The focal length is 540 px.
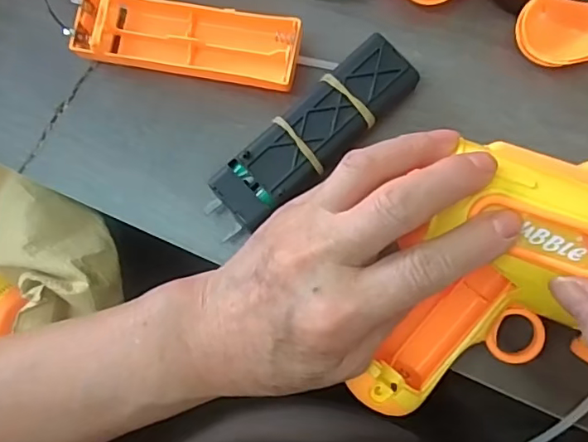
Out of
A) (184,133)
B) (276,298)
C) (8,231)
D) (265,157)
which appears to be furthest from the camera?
(8,231)

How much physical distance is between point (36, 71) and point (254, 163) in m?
0.133

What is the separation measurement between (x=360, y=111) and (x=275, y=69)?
46 mm

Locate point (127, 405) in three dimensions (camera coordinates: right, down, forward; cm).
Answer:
(-6.9, 7.6, 22.6)

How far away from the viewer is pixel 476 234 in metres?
0.193

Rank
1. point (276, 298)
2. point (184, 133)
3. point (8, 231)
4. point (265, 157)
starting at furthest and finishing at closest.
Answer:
1. point (8, 231)
2. point (184, 133)
3. point (265, 157)
4. point (276, 298)

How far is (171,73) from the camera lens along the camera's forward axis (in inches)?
10.79

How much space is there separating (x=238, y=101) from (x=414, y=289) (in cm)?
13.7

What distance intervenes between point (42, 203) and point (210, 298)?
0.490ft

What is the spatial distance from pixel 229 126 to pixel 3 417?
0.163 m

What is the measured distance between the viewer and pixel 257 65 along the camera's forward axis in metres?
0.265

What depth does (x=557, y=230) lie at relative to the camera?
20.3 centimetres

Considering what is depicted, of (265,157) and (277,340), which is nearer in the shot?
(277,340)

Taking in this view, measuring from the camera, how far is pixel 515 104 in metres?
0.267

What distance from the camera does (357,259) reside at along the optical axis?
19.2 centimetres

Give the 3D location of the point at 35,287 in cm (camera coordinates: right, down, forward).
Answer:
(-14.3, 3.7, 30.1)

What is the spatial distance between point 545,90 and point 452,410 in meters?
0.242

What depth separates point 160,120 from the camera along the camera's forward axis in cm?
28.0

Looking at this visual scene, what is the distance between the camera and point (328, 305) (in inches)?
7.35

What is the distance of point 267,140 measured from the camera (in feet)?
0.823

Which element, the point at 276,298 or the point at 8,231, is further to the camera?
the point at 8,231

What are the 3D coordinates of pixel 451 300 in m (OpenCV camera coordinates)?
(0.072, 0.036, 0.247)
